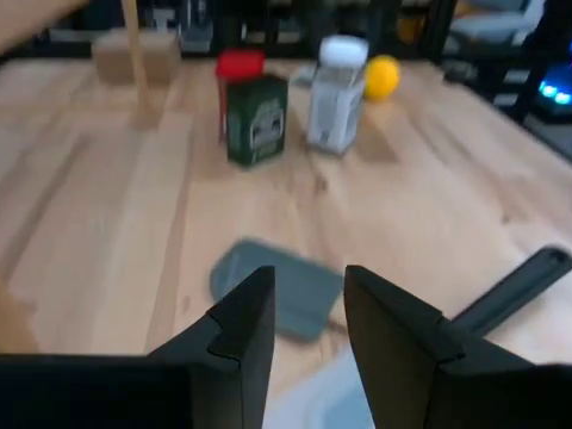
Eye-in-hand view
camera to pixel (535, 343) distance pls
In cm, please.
The camera is 26.5 centimeters from pixel (535, 343).
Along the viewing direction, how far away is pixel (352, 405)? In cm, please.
I'd estimate 21.4 centimeters.
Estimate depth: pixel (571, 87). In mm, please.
Roughly 2199 millimeters from the viewpoint.
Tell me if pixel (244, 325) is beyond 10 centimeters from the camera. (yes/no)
No.
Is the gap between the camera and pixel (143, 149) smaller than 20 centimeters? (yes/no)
No.
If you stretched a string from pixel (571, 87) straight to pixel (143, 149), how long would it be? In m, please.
Looks like 2.557 meters.
